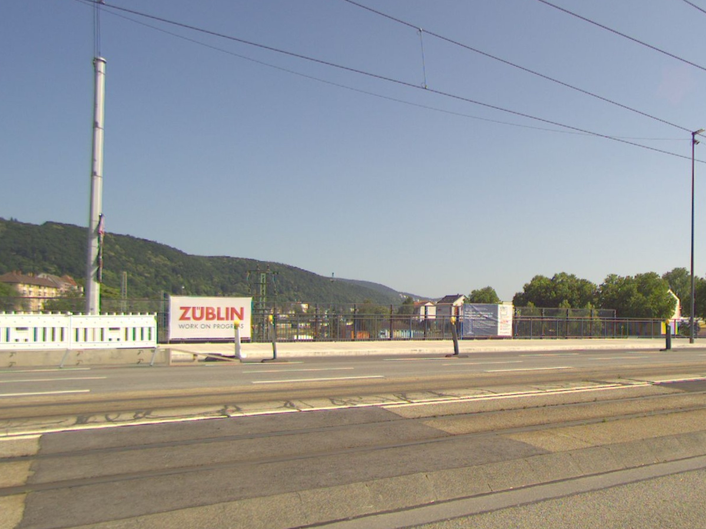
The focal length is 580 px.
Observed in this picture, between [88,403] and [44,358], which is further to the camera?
[44,358]

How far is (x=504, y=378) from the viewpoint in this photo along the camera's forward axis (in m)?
10.2

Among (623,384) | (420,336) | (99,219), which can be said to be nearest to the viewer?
(623,384)

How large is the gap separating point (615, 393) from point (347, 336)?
2126 cm

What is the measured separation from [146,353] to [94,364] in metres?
1.35

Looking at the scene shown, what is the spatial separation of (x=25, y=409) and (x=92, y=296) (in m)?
14.2

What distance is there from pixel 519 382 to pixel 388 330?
20223 mm

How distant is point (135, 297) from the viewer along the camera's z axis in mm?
25854

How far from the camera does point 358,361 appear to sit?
1696cm

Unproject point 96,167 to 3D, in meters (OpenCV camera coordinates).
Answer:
(-8.51, -3.08, 21.30)

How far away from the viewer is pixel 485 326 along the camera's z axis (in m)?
31.8

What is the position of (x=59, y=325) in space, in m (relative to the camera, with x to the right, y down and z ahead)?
(-7.94, 1.66, 17.25)

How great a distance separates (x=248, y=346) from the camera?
73.9 feet

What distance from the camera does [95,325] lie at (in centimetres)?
1753

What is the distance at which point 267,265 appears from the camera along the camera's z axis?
46.9 meters

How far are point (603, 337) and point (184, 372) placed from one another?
80.0 feet

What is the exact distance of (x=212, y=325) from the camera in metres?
26.6

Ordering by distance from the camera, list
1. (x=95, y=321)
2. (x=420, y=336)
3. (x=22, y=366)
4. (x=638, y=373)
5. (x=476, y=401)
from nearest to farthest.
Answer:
(x=476, y=401), (x=638, y=373), (x=22, y=366), (x=95, y=321), (x=420, y=336)

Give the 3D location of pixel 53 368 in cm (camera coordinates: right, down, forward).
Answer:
(-725, 250, 1533)

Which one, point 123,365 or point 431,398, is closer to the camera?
point 431,398

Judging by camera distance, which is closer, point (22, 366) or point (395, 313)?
point (22, 366)

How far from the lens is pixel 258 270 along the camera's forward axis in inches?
1839

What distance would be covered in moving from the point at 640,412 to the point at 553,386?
2190 mm
